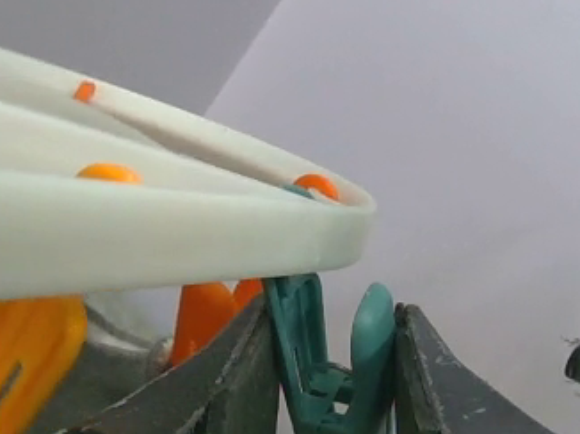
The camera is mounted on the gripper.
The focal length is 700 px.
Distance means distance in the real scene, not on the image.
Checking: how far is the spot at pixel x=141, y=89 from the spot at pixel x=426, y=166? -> about 12.7 in
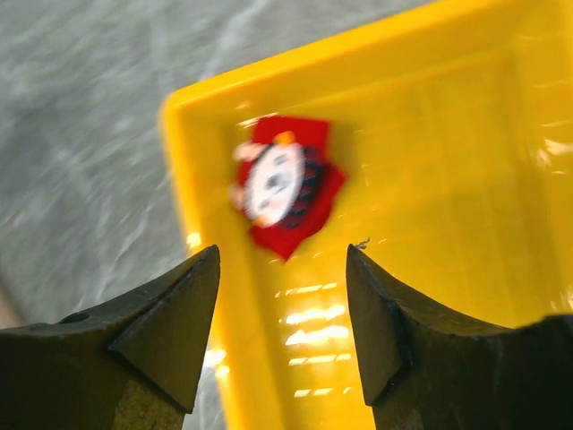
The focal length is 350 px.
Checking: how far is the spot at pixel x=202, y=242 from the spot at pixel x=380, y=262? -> about 5.1 in
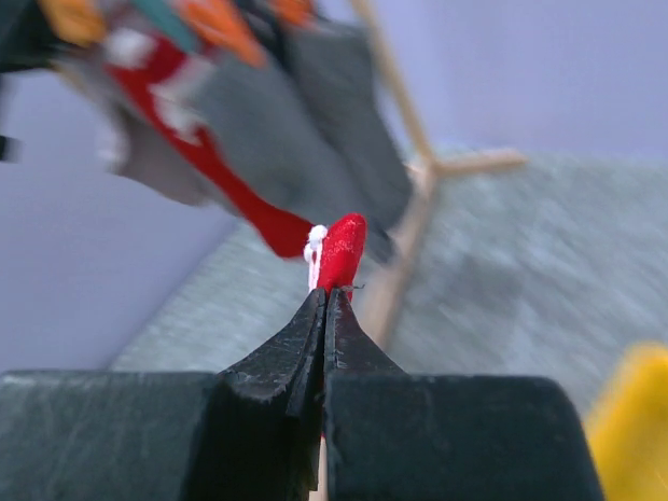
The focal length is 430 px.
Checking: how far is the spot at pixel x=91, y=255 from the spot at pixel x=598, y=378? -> about 30.2 in
